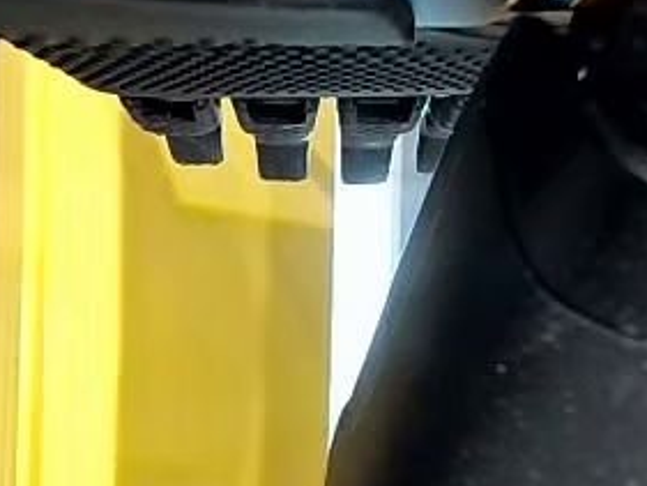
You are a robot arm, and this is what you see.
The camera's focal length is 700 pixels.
Where along the depth axis is point x=530, y=420, counting from the camera? Measure in millimeters. No need to be exact. Write numbers in words.
=> Sixty-six millimetres.
Checking: how far is point x=284, y=49 from my camera right now? Measure in millimeters. No need to be exact. Write numbers in words.
=> Eighty-five millimetres.
Find the distance between point x=475, y=408 and the camera. Measure in millimeters. No need to be exact. Write numbers in words.
=> Sixty-eight millimetres.
Depth of point x=565, y=422 from the viewer? Measure in millimeters. No need to be exact. Write numbers in words.
=> Sixty-five millimetres.
Report the depth value at point x=362, y=395. Measure in millimeters. No need to be exact. Write numbers in words.
=> Eighty millimetres.
What's the range from the camera to point x=597, y=358? Measure in millimeters. No need to be exact. Write numbers in words.
=> Sixty-one millimetres.
How far is point x=565, y=422 from point x=530, y=420? Measure in millimeters. No need to be exact. Write numbers in words.
=> Three millimetres.
